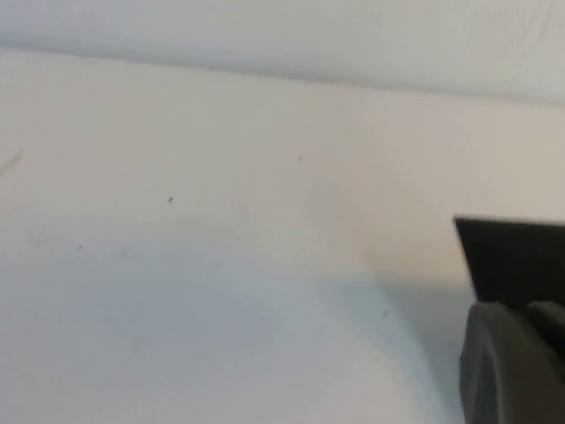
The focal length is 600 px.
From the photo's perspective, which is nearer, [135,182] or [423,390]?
[423,390]

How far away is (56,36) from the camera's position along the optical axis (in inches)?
26.31

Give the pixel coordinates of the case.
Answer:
[533,258]

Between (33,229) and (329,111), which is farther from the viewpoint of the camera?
(329,111)

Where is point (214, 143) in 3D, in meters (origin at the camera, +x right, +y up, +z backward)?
(-0.067, 0.068, -0.594)

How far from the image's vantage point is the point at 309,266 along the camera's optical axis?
1.463ft

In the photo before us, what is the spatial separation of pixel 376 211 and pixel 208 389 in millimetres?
240

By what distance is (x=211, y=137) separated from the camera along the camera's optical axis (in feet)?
1.986

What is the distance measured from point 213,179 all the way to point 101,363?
22.9cm

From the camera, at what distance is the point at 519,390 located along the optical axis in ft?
0.262

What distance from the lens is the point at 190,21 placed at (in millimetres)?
655

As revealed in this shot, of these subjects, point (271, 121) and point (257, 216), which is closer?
point (257, 216)

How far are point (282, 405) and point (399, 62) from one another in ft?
1.498

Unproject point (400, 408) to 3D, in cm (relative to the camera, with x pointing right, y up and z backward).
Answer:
(6.7, -11.1, -34.0)

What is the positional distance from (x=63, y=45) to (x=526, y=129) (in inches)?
20.47

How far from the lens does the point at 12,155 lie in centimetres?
53.7

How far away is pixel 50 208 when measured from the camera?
477 millimetres

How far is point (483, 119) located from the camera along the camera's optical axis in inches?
27.25
